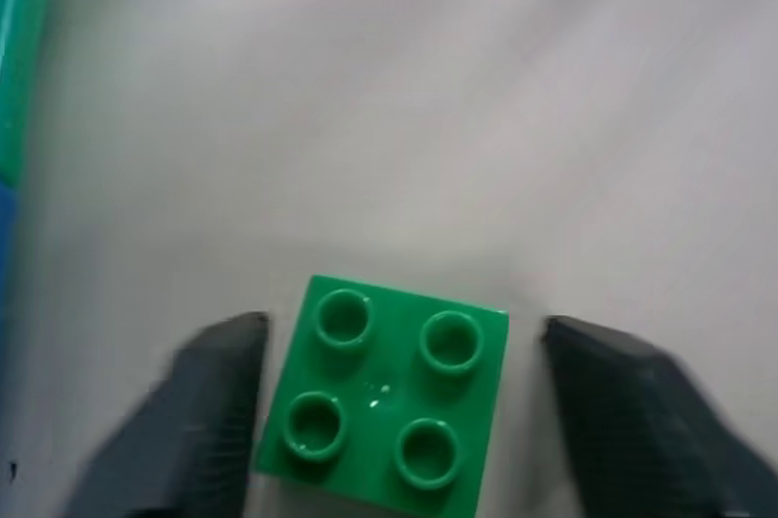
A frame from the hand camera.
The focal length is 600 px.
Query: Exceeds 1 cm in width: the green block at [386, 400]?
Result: Yes
